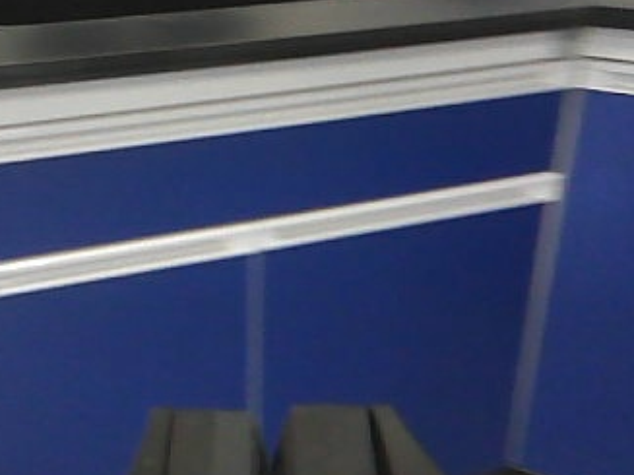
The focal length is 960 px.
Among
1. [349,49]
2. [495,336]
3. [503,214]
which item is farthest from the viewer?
[495,336]

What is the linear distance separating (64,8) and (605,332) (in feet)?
2.873

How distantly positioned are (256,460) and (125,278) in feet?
3.120

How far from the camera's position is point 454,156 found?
1140 mm

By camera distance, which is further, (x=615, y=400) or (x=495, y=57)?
(x=615, y=400)

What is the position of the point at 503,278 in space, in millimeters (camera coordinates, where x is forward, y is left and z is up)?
(1258, -240, -52)

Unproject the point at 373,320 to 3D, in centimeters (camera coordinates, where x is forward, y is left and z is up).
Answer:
(120.2, -7.0, -10.4)

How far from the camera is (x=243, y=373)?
3.801ft

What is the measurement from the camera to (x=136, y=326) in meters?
1.069

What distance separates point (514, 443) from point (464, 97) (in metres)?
0.560

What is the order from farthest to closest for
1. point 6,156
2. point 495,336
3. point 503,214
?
1. point 495,336
2. point 503,214
3. point 6,156

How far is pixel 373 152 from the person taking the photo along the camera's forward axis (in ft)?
3.583

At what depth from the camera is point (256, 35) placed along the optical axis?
3.156ft

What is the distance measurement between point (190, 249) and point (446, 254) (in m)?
0.336

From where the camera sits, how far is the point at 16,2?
1.341 meters

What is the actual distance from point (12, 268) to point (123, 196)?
0.444ft

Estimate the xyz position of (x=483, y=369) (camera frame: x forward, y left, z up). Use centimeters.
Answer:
(131.8, -22.5, -17.8)

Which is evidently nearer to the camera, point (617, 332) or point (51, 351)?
point (51, 351)

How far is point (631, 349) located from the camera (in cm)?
128.9

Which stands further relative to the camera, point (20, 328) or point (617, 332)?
point (617, 332)

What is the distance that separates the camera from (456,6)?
1.082m

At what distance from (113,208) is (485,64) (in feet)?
1.474

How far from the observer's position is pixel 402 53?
3.428 ft
